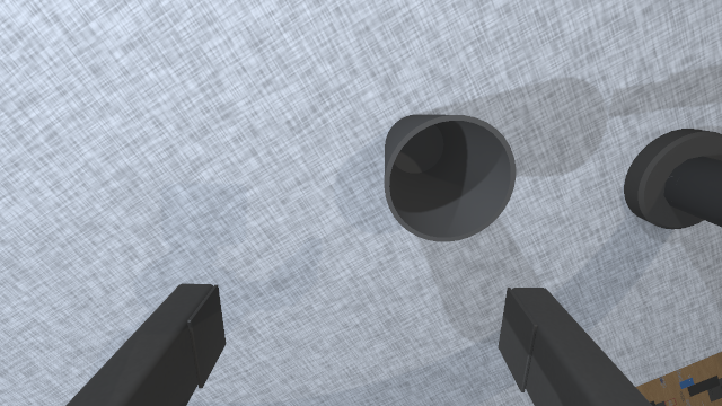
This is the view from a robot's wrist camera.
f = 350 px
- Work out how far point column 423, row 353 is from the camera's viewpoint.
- 38.8 cm, roughly.
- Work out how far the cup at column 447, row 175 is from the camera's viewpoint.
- 28.3 cm, roughly.
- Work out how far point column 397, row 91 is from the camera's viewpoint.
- 29.2 cm, roughly.
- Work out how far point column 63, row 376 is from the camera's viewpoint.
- 38.0 cm, roughly.
